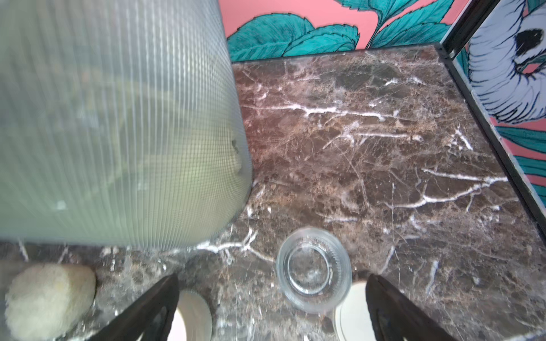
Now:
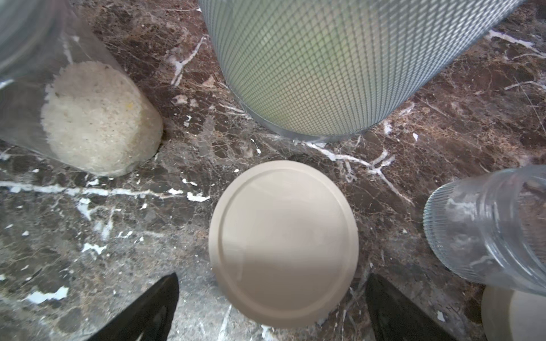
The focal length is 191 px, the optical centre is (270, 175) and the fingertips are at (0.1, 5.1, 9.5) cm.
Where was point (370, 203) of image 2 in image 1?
[245, 274]
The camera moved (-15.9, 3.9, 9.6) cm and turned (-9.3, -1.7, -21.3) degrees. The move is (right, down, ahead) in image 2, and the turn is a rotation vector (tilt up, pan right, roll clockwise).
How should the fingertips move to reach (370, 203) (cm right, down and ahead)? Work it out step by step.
In image 1: (245, 274)
Lens distortion: small
Without the rotation = (245, 274) rotated by (9.3, 1.7, 21.3) degrees = (226, 224)
Parallax in x = 226 − 370 = -144 px
Pixels from centre = 226 − 270 = -44 px
Depth = (focal length × move right − pixels from centre × move ahead) / parallax = (191 × (-15.9) − (-44) × 9.6) / (-144) = (-3036.9 − (-422.4)) / (-144) = -2614.5 / (-144) = 18.2 cm
Right of the camera ≈ 9.5 cm
Down from the camera ≈ 2.5 cm
Offset = (right, down, depth) − fingertips = (9.5, 2.5, 18.2) − (0.1, 5.1, 9.5) = (9.4, -2.6, 8.7) cm
If I closed now, would that point be between the fingertips? no
